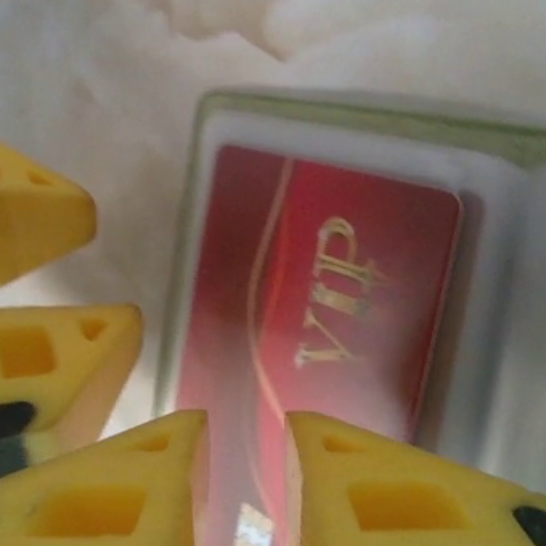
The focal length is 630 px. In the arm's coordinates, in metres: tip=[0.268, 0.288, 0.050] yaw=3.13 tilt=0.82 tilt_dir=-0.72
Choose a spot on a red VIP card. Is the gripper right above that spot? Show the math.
Red VIP card: at (325, 262)
Spot straight below the gripper: (348, 401)
Gap right in the image ≈ -0.005 m
Gap up in the image ≈ 0.025 m
Image right, in the arm's axes = (cos(yaw), sin(yaw)) = (cos(3.13), sin(3.13)) = (-1.000, 0.012)
Image up, in the arm's axes = (-sin(yaw), cos(yaw)) = (-0.012, -1.000)
Move = gap right × image right + gap up × image up = -0.005 × (-1.000, 0.012) + 0.025 × (-0.012, -1.000) = (0.005, -0.025) m
New position = tip + move = (0.268, 0.288) + (0.005, -0.025) = (0.273, 0.263) m
Distance to move = √(0.005² + (-0.025)²) = 0.025 m
Lined up (within 0.02 m)? 0.025 ≥ 0.02, so no
